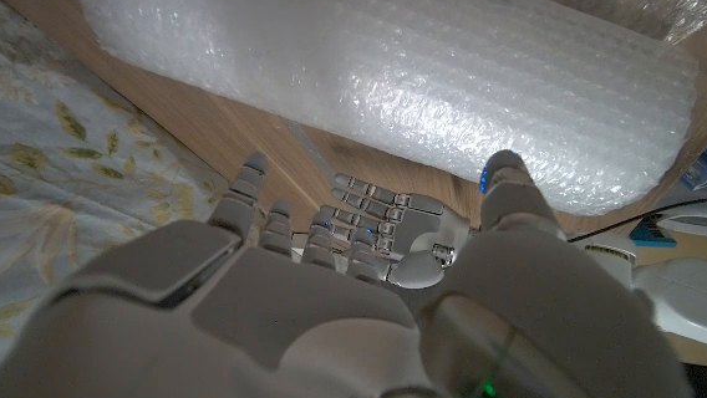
Report the depth value at the spot at pixel 234,82.
A: 61 mm B: 194 mm C: 34 mm D: 109 mm
B
Judging by depth only, is the spot at pixel 65,249 nearer to the viewer than the spot at pixel 148,220?
A: No B: Yes
B
Compute the depth of the spot at pixel 210,51 in camera coordinates.
A: 179 mm B: 368 mm
A
Which of these is closer to the viewer: the spot at pixel 35,173 or the spot at pixel 593,29?
A: the spot at pixel 593,29 B: the spot at pixel 35,173
A
From this vantage point, how far off is the spot at pixel 13,128?
A: 324 mm B: 221 mm C: 475 mm
A
